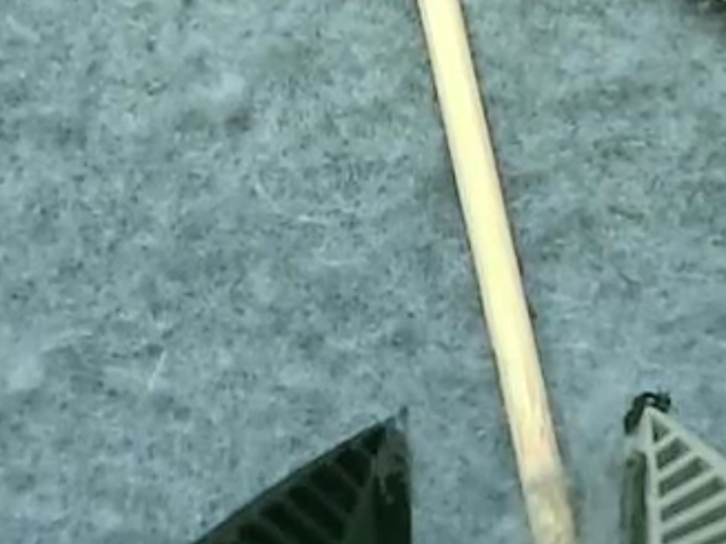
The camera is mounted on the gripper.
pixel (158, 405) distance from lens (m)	0.144
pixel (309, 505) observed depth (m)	0.111
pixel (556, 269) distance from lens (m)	0.135
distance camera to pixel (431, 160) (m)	0.140
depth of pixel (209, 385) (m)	0.143
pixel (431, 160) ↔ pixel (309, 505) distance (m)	0.053
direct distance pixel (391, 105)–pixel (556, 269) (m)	0.033
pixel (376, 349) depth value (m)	0.139
